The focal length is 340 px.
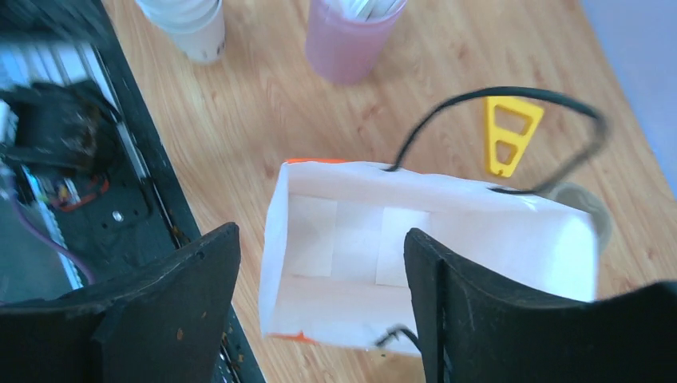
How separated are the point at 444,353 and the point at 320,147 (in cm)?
41.0

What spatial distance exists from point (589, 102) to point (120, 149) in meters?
0.713

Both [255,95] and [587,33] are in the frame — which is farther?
[587,33]

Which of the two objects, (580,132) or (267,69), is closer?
(267,69)

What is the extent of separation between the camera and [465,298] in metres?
0.077

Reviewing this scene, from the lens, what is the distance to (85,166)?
0.335m

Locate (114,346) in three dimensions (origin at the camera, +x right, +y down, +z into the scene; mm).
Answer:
(-43, 31, 66)

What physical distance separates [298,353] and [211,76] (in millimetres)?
395

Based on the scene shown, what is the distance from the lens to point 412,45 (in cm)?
52.1

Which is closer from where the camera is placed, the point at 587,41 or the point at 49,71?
the point at 49,71

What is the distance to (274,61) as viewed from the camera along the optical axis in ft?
1.600

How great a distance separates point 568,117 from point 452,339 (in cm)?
59.6

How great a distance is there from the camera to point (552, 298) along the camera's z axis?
0.241ft

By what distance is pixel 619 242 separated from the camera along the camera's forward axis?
539mm

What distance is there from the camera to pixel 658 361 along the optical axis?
3.5 cm

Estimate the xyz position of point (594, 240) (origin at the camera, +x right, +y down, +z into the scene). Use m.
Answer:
(0.180, 0.035, 0.236)

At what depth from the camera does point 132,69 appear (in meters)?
0.459

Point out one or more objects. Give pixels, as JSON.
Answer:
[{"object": "orange bag", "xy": [358, 256]}]
